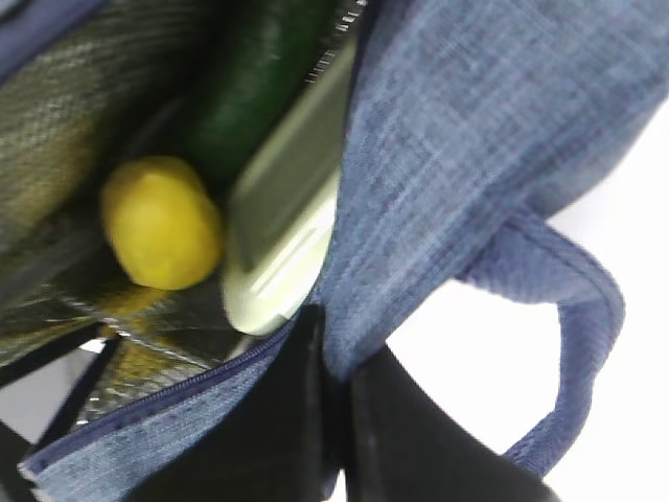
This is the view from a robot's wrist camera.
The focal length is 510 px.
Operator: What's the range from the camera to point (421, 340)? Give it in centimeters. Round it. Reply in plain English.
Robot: The camera is 30 centimetres from point (421, 340).
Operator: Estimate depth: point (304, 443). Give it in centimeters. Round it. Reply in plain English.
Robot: It's roughly 7 centimetres from the lens.
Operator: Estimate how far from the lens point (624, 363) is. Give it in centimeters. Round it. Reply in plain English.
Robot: Depth: 26 centimetres.
